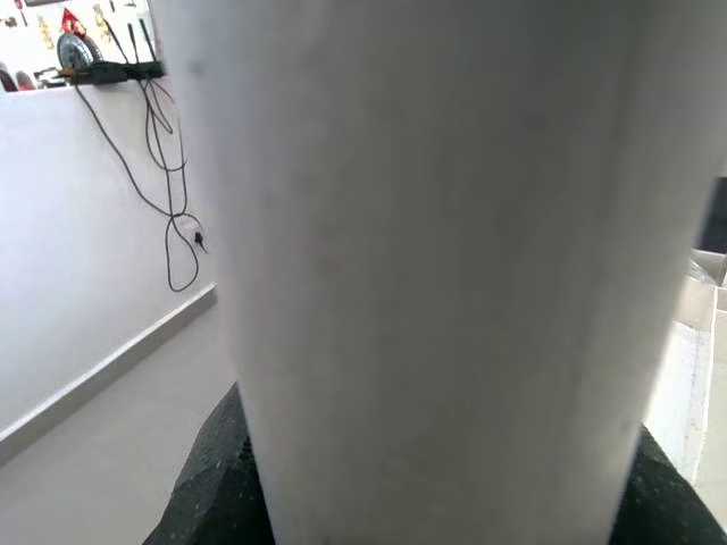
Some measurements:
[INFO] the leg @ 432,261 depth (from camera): 5cm.
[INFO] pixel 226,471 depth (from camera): 6cm.
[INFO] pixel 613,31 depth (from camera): 4cm.
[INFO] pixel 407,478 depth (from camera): 6cm.
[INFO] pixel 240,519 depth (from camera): 6cm.
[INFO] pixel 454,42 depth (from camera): 4cm.
